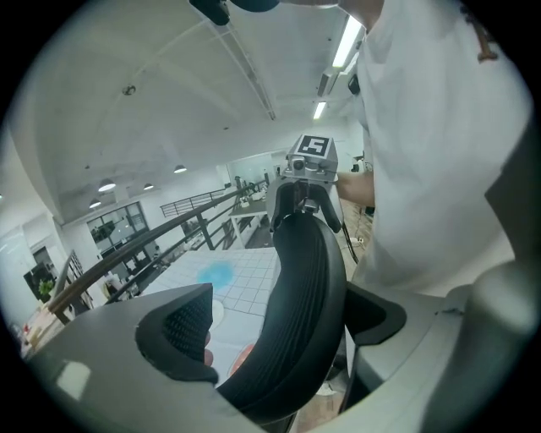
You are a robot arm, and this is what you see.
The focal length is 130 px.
Query: In three-dimensional space, how far apart are the spot at (221,278) and the spot at (244,269)?
Result: 5.3 inches
Query: Could you estimate how far the spot at (221,282) is from the camera?
Result: 22.7 inches
Query: please estimate depth for the spot at (196,268)
Result: 27.8 inches
Query: How far is the spot at (244,269) from me, looking through this camera?
Result: 25.9 inches
